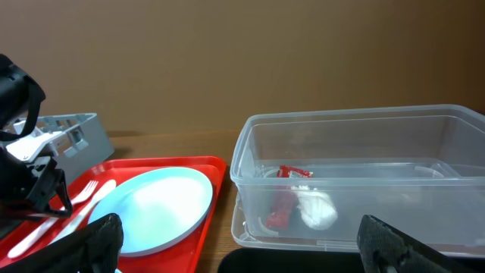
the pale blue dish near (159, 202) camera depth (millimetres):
394
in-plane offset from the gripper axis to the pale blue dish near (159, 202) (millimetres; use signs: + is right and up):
(-131, -189)
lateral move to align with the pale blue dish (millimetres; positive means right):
-131
